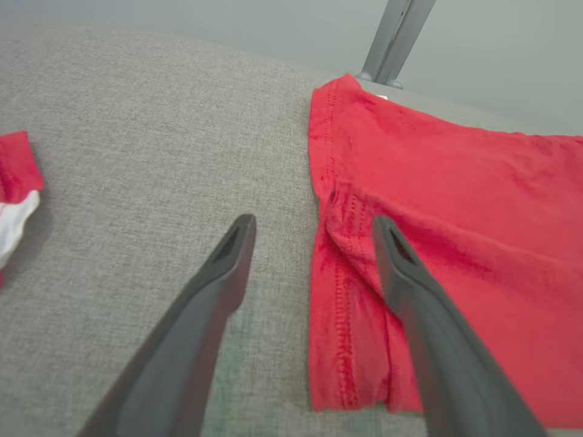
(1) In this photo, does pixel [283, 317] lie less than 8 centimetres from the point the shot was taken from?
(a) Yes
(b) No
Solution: b
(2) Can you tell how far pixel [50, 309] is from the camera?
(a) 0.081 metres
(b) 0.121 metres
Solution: b
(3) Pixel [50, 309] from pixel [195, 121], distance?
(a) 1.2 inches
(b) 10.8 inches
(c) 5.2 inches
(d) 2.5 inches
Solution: c
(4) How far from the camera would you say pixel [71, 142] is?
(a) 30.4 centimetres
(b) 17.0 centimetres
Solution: b
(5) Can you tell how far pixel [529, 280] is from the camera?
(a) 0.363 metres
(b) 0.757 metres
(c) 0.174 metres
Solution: c
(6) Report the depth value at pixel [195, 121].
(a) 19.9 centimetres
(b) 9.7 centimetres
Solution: a
